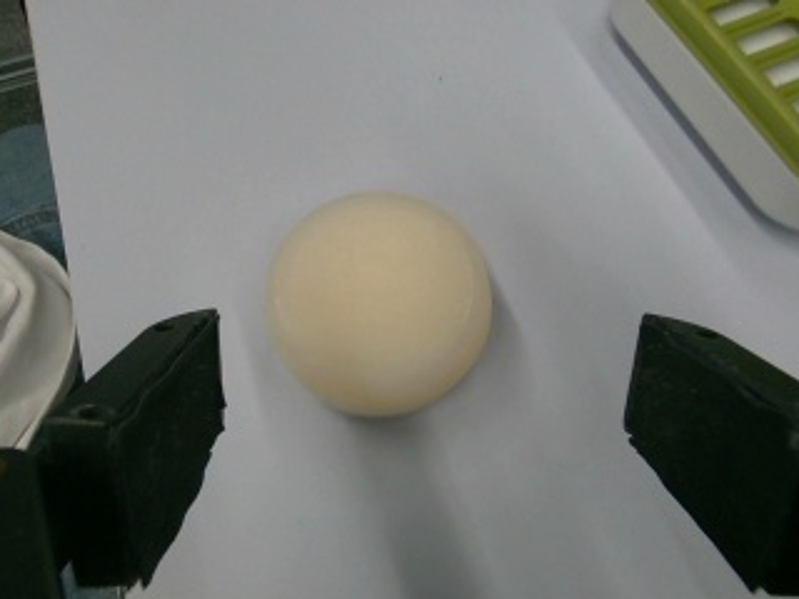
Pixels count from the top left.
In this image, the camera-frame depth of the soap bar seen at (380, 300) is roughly 14.6 cm.
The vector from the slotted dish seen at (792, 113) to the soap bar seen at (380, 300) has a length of 14.0 cm.
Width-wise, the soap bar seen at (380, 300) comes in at 6.3 cm.
